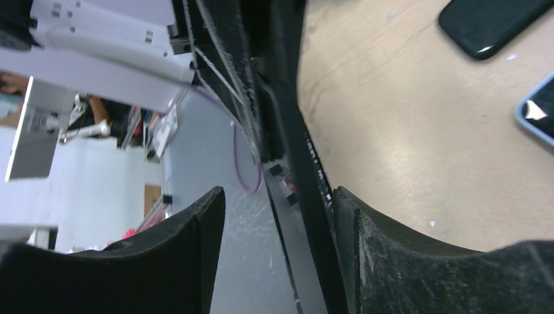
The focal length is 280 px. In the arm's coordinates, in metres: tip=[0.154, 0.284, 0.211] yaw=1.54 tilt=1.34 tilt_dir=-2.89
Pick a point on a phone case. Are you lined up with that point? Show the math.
Phone case: at (520, 118)
Where the gripper would land if lowered straight down: (440, 218)
Error right in the image ≈ 0.080 m
Error up in the image ≈ 0.071 m
Image right, in the arm's axes = (cos(yaw), sin(yaw)) = (cos(1.54), sin(1.54)) = (0.031, 1.000)
Image up, in the arm's axes = (-sin(yaw), cos(yaw)) = (-1.000, 0.031)
Move = error right × image right + error up × image up = 0.080 × (0.031, 1.000) + 0.071 × (-1.000, 0.031) = (-0.069, 0.082) m
New position = tip + move = (0.154, 0.284) + (-0.069, 0.082) = (0.085, 0.366) m
Length of the move = √((-0.069)² + 0.082²) = 0.107 m
Lined up (within 0.02 m)? 0.107 ≥ 0.02, so no
